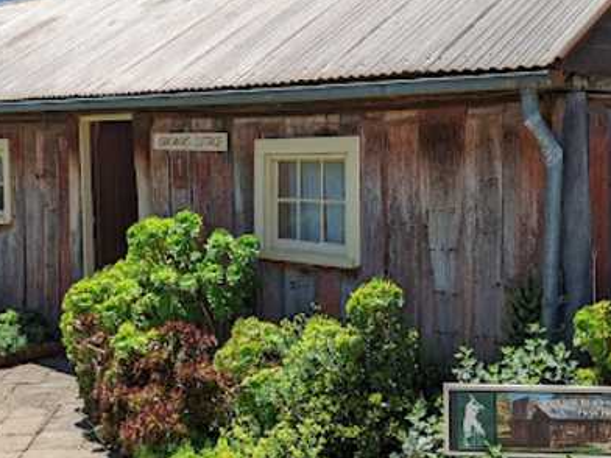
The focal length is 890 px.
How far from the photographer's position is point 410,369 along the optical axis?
5539mm

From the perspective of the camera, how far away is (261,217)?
23.0ft

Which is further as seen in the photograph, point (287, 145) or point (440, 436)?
point (287, 145)

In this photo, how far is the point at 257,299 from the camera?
7.25 meters

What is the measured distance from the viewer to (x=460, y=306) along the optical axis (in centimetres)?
588

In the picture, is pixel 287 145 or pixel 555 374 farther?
pixel 287 145

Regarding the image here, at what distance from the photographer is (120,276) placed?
6507mm

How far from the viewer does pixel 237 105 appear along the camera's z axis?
22.5ft

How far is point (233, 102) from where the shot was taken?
665cm

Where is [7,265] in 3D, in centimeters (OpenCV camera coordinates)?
(-324, 39, 971)

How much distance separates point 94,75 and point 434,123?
3999 mm

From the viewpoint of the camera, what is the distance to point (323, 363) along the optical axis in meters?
5.49

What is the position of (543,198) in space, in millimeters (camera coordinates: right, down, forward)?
(1442, -185, 5381)

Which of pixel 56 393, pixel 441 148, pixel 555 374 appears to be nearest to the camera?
pixel 555 374

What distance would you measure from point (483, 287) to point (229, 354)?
1723 millimetres

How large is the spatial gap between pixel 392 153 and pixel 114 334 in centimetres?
233

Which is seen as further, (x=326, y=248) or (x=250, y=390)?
(x=326, y=248)

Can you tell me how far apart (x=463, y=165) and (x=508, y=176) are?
0.34 metres

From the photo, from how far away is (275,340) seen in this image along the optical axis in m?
5.99

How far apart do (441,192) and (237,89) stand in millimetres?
1777

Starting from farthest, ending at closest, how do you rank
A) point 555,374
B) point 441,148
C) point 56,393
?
point 56,393 > point 441,148 > point 555,374

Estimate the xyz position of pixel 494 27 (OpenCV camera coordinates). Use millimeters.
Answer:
(1246, -1327, 5814)

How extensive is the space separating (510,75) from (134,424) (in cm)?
319
